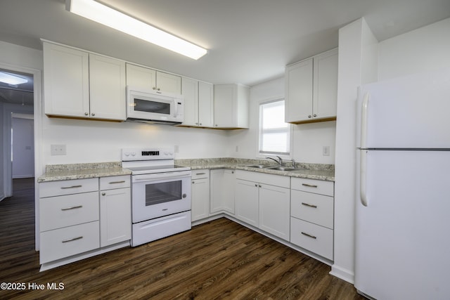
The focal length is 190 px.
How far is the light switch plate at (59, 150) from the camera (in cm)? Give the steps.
Endpoints: (50, 150), (66, 150)
Physical span: about 19.1 cm
Apparent span = 66 - 50 = 16 px
Depth = focal length * physical span / apparent span = 190 * 19.1 / 16 = 226.8 cm
